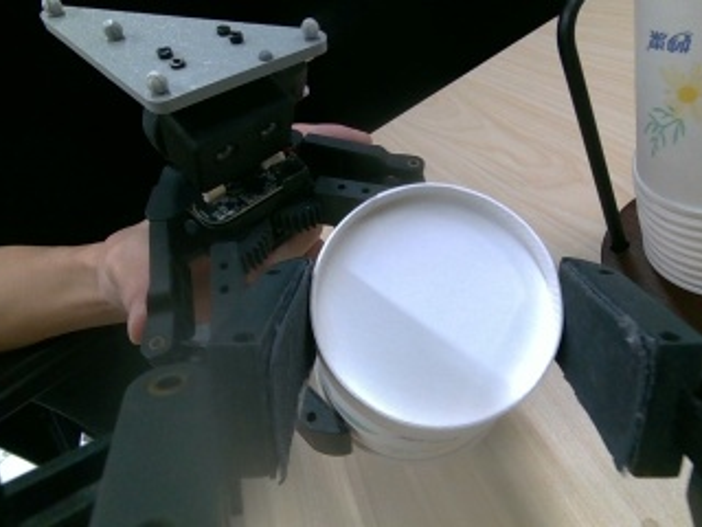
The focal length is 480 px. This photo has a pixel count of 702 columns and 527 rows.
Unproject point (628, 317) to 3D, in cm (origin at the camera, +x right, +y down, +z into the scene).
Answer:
(4.4, 0.9, 7.2)

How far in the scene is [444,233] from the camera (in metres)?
0.093

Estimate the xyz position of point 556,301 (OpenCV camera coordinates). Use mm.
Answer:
(39, 7, 87)

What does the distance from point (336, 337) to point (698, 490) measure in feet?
0.199

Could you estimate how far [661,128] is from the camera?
15.0 centimetres

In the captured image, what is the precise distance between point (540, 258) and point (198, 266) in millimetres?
139

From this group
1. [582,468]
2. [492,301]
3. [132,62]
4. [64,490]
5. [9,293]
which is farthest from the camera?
[9,293]

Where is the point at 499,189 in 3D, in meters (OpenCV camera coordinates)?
(0.101, -0.050, 0.316)

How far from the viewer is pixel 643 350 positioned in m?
0.067

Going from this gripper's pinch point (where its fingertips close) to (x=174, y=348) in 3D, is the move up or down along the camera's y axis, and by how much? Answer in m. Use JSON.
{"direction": "down", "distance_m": 0.020}

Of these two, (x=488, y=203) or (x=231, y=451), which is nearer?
(x=231, y=451)

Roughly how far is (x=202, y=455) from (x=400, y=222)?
55 millimetres

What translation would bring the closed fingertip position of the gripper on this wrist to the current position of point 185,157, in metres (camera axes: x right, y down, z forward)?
(-0.074, -0.042, 0.054)

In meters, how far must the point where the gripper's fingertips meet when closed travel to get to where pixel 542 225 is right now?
0.188

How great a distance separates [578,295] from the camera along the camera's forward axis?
8.5cm

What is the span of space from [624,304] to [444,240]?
0.034m

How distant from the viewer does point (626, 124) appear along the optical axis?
0.978ft

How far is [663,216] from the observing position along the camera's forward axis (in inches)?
6.74

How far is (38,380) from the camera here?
0.384 metres

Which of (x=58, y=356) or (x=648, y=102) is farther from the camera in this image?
(x=58, y=356)

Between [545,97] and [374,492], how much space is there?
320 millimetres

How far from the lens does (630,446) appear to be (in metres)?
0.071

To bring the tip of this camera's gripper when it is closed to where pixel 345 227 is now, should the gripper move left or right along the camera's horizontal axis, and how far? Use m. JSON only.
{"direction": "left", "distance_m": 0.020}

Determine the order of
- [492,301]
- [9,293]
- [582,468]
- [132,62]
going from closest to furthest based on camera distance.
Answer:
[492,301] < [132,62] < [582,468] < [9,293]

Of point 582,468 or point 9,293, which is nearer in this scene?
point 582,468

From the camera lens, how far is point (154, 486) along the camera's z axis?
52 millimetres
